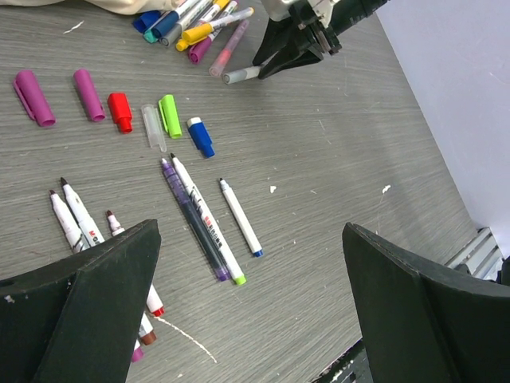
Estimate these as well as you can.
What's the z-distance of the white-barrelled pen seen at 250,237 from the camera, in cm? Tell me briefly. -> Roughly 30.1cm from the viewpoint.
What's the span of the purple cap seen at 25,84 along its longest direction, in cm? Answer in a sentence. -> It's 4.3cm long.
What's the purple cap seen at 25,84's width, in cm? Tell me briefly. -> 1.6cm, roughly.
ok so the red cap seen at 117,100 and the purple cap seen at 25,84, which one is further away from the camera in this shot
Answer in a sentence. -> I think the red cap.
